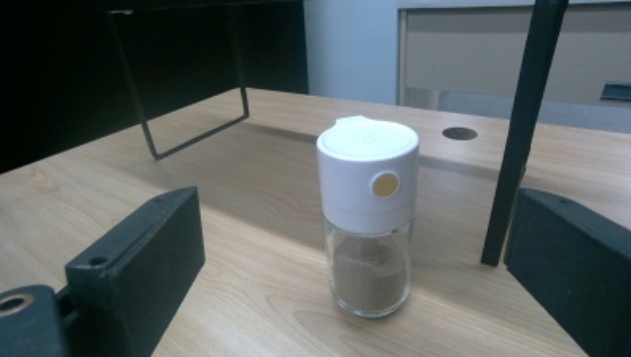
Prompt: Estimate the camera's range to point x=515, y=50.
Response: 1.49 meters

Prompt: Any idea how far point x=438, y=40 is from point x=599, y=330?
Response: 1.82 meters

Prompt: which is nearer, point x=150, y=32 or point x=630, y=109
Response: Point x=150, y=32

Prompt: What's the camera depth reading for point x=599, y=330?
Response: 0.07 meters

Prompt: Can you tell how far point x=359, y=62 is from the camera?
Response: 1.93 meters

